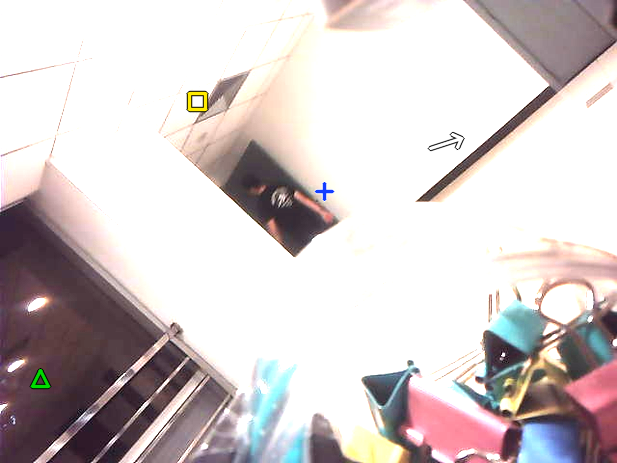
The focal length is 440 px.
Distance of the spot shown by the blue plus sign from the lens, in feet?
14.9 feet
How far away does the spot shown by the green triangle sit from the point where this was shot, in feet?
8.6 feet
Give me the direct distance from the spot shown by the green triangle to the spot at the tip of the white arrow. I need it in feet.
11.9 feet
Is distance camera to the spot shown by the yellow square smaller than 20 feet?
yes
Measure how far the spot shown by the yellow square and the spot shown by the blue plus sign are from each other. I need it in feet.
5.6 feet
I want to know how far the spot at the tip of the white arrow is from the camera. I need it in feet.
12.7 feet
